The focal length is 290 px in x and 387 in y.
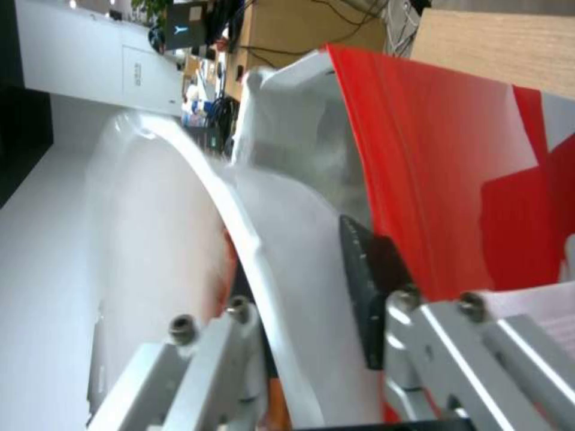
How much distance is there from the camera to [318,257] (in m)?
0.12

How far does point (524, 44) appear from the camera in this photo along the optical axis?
32.4cm

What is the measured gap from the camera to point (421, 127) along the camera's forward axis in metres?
0.19

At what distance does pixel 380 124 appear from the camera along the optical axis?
0.18 m

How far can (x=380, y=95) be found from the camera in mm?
184

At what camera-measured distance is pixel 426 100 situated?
196 millimetres

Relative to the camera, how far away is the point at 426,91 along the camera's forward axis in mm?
198

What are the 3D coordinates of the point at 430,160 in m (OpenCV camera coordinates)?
(0.089, -0.026, 0.183)

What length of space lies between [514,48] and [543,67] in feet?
0.12

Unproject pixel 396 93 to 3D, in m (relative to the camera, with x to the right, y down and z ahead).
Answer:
(0.070, -0.060, 0.190)

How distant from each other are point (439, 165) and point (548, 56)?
0.772ft

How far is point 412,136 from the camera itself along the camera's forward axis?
0.601 feet

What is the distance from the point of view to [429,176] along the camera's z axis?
0.585 feet

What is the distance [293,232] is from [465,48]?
0.39 metres

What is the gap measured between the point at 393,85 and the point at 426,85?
0.03 meters

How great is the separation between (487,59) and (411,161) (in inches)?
10.83

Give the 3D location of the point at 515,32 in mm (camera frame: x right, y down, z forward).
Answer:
(258, -157, 333)
